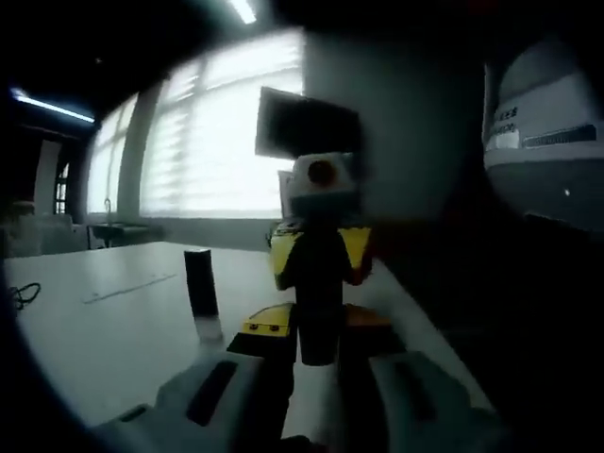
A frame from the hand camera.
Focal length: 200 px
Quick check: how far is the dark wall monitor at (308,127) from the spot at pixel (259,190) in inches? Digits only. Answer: 23.1
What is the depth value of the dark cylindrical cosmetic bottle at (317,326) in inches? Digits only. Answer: 3.8
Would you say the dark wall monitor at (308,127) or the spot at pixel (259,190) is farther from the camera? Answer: spot at pixel (259,190)
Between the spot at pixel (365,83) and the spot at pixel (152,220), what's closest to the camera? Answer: spot at pixel (365,83)
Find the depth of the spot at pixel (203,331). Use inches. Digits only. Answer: 7.9
